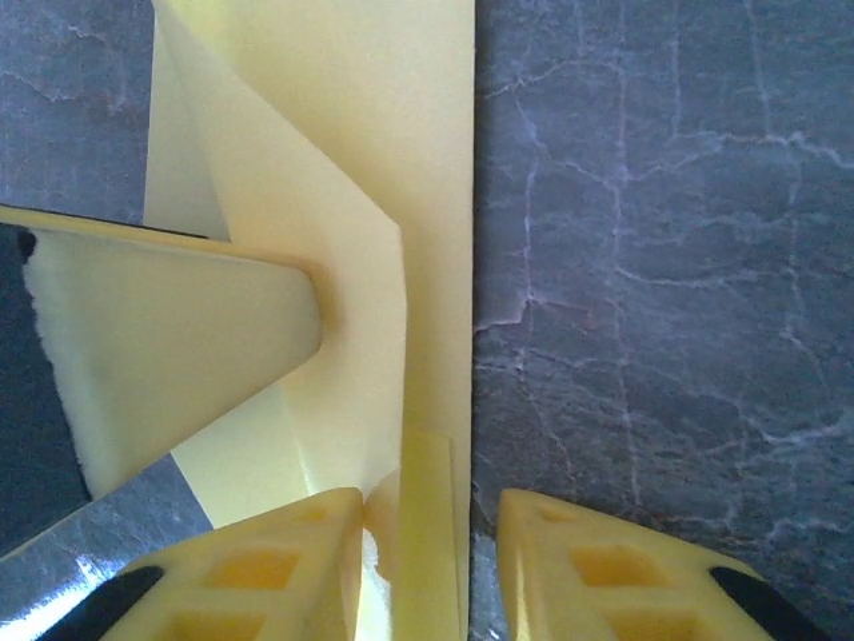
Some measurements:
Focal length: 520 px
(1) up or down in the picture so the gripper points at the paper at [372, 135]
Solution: up
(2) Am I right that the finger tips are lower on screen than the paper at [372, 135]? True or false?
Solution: true
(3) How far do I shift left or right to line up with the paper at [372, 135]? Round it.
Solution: 1 centimetre to the left
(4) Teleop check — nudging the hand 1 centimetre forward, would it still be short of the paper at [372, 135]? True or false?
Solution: true
